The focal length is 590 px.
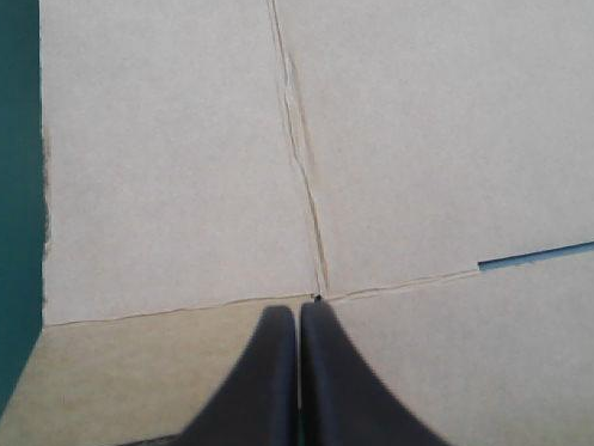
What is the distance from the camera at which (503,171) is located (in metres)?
0.242

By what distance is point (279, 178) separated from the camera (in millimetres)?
243

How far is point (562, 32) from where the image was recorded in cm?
25.7

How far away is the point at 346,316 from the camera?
0.226 metres

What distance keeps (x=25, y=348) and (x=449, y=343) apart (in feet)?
0.541

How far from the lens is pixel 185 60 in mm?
262

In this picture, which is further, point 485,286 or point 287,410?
point 485,286

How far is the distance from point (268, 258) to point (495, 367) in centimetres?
9.2

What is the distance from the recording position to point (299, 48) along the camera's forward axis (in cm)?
26.6

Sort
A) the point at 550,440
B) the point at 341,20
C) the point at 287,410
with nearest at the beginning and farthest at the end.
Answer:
the point at 287,410
the point at 550,440
the point at 341,20

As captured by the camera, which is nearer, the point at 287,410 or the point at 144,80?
the point at 287,410

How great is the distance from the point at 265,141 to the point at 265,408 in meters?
0.178

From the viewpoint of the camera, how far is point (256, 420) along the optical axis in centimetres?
7.8

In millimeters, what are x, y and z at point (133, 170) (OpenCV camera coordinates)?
(-69, -22, 246)

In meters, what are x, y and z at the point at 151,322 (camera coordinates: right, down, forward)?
(-0.055, 0.037, 0.226)

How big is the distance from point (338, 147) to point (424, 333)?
0.273 feet

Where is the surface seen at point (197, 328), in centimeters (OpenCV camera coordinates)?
(-3.7, 3.9, 22.3)

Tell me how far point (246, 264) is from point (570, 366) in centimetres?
12.3

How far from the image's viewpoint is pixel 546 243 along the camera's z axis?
232mm

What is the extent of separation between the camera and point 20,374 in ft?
0.750

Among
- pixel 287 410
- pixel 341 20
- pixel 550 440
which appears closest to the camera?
pixel 287 410

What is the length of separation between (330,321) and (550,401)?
14.0cm
